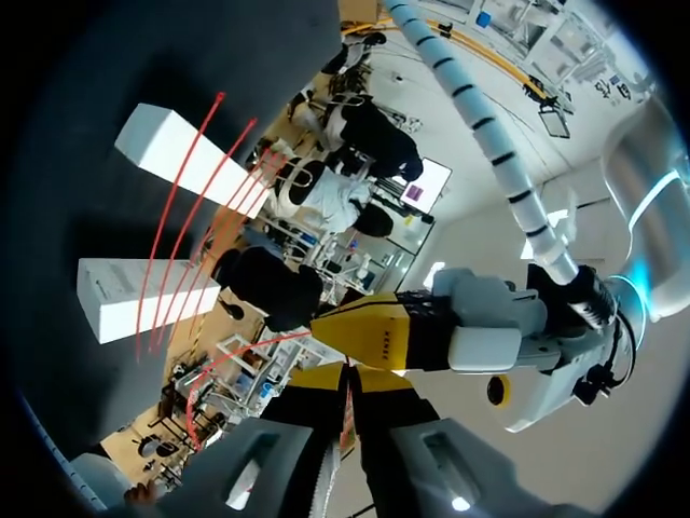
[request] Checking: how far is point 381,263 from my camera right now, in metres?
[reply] Close to 6.197m.
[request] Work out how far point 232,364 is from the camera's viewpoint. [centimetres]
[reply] Roughly 353.3cm from the viewpoint.
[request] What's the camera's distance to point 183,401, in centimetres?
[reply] 168.2cm, roughly.
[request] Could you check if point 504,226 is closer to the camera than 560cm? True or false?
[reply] true
